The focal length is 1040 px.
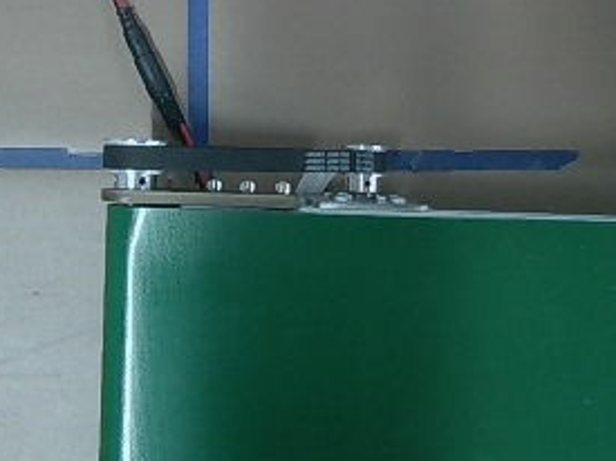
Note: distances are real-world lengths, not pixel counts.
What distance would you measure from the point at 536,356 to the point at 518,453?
42 mm

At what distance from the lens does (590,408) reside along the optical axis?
1.470ft

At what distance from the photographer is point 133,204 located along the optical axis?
1.400ft

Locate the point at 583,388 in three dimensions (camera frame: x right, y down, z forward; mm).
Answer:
(118, 67, 447)

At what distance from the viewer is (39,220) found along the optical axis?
0.496 m

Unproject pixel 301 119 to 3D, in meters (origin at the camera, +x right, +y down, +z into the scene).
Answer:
(-0.003, -0.054, 0.500)

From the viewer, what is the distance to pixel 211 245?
0.430m

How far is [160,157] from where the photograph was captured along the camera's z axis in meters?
0.426

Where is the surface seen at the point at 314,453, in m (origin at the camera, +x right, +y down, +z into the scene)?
(0.003, 0.093, 0.440)

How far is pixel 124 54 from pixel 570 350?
0.245 meters

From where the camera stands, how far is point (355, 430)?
0.441m

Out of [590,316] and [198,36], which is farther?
[198,36]

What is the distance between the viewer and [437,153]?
506 millimetres

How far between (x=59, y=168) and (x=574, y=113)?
252 millimetres

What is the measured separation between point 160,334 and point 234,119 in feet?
0.392

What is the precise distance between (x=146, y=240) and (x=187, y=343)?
4.6 centimetres

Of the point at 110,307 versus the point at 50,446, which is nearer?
the point at 110,307

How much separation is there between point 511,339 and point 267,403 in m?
0.107

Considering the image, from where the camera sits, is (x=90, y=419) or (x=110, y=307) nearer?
(x=110, y=307)

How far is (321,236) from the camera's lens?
43.3 cm

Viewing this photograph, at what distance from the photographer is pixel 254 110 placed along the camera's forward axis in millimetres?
498
